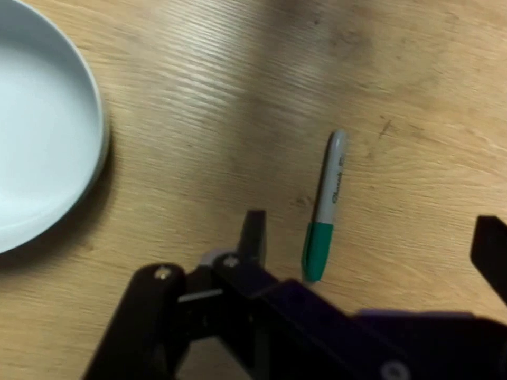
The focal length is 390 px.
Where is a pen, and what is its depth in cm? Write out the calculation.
Location: (320, 227)
Opposite edges: (310, 281), (337, 129)
Apparent span = √((337 - 310)² + (281 - 129)²) = 154 px
Real span ≈ 13.9 cm
Depth = focal length × real span / apparent span = 390 × 13.9 / 154 = 35.2 cm
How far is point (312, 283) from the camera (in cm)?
35.5
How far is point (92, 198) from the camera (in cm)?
31.9
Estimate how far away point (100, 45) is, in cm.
32.2
